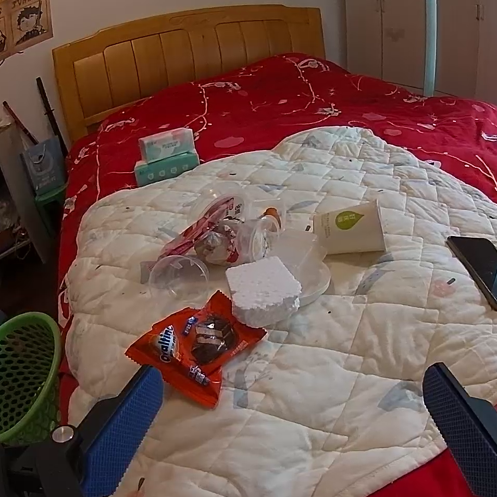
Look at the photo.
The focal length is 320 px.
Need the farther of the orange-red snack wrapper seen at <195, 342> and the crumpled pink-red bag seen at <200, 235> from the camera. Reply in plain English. When the orange-red snack wrapper seen at <195, 342> and the crumpled pink-red bag seen at <200, 235> are compared by camera distance, the farther is the crumpled pink-red bag.
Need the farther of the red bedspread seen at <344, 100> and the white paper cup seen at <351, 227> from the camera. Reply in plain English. When the red bedspread seen at <344, 100> and the white paper cup seen at <351, 227> are compared by camera distance, the farther is the red bedspread.
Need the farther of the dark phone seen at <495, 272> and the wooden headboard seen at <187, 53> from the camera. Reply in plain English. When the dark phone seen at <495, 272> and the wooden headboard seen at <187, 53> are compared by camera distance, the farther is the wooden headboard.
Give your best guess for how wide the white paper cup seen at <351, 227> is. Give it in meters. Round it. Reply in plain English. In reality, the white paper cup seen at <351, 227> is 0.06 meters wide.
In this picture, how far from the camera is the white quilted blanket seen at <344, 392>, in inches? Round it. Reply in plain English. The distance between the lens and the white quilted blanket seen at <344, 392> is 10 inches.
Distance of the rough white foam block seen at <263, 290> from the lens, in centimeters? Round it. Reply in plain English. The camera sees the rough white foam block seen at <263, 290> at a depth of 29 centimeters.
